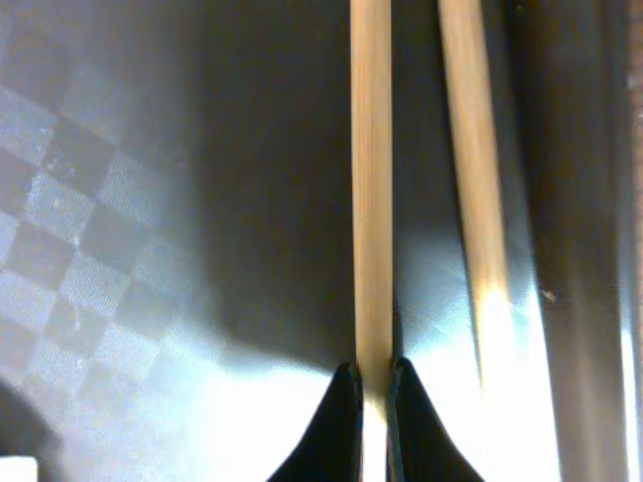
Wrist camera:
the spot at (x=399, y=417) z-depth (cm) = 6.7
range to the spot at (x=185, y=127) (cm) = 8.7
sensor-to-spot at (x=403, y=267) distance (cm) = 9.1
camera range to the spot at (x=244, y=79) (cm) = 8.3
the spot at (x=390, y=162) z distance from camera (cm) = 8.5
